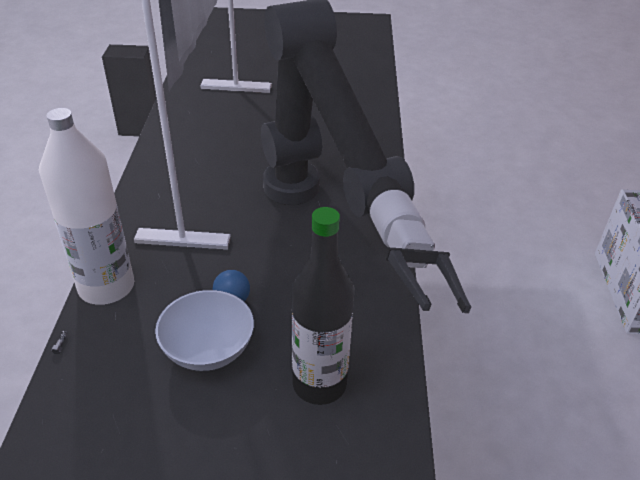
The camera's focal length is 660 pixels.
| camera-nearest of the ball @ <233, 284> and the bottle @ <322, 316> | the bottle |
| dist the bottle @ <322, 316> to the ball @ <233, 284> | 25 cm |
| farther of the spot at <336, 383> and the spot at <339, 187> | the spot at <339, 187> |
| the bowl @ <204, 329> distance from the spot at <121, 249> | 17 cm |
